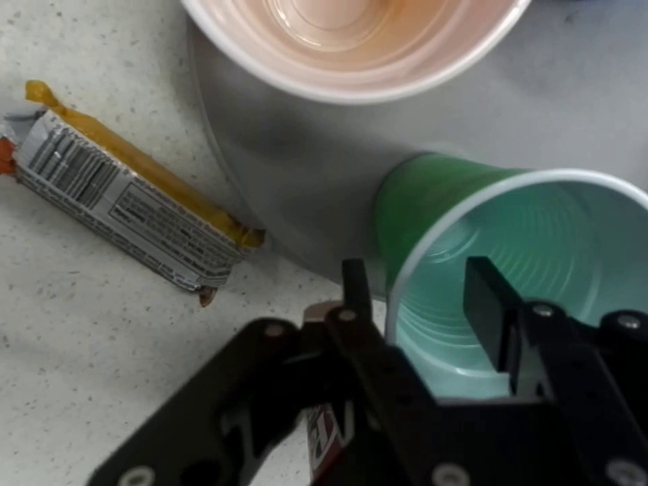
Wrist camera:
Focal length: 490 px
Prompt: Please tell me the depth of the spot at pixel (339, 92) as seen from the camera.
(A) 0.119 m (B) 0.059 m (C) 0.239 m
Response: A

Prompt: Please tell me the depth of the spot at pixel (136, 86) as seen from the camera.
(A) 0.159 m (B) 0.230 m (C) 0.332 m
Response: B

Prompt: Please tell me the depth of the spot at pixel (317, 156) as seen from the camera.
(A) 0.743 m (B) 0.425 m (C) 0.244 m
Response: C

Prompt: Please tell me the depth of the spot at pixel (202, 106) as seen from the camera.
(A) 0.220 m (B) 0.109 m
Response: A

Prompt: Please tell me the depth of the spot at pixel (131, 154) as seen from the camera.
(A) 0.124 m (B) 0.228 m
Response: B

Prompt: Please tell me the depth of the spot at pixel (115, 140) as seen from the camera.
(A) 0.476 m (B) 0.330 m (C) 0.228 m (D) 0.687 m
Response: C

